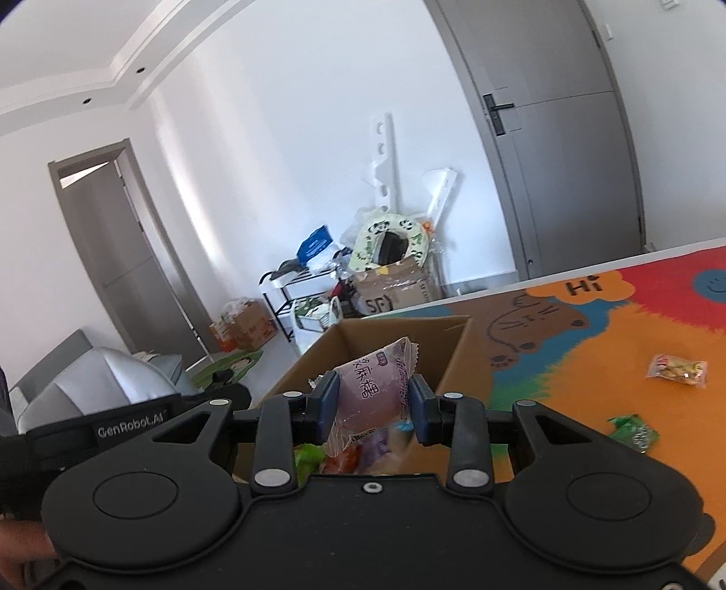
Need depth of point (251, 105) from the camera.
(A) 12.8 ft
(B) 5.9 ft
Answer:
B
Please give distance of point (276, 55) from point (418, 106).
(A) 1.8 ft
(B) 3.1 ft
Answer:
B
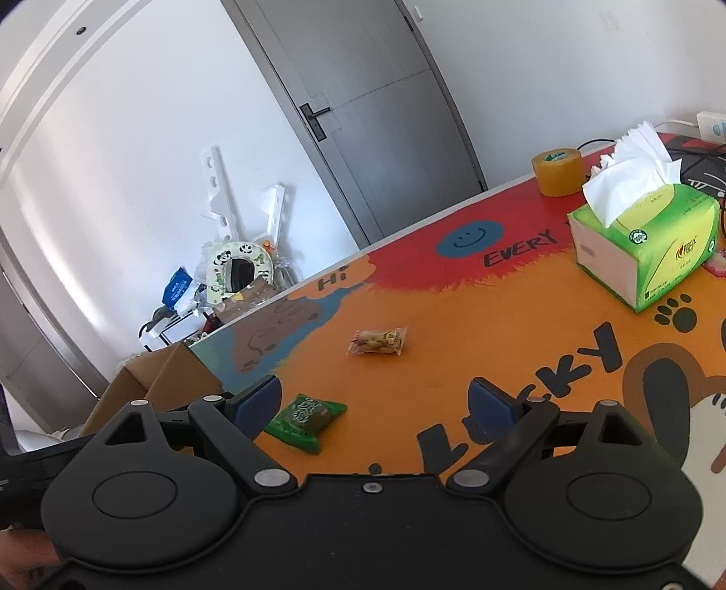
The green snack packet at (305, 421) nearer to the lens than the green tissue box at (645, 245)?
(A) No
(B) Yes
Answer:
A
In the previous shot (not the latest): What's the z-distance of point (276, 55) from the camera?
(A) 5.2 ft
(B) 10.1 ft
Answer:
A
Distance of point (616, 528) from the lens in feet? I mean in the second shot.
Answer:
0.1 ft
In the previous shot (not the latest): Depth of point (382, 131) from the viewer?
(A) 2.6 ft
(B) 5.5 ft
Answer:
B
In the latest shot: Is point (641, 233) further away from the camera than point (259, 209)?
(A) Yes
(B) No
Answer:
B
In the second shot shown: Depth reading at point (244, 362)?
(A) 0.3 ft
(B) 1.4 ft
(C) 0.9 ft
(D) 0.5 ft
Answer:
B
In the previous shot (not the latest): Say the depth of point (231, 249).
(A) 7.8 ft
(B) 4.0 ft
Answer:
A
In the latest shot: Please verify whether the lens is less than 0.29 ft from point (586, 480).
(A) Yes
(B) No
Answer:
A
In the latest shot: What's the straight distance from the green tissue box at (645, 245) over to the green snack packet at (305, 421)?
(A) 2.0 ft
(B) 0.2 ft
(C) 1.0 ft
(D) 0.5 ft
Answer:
C
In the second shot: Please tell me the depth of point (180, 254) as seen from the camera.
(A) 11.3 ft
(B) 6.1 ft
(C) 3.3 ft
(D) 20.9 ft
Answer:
B
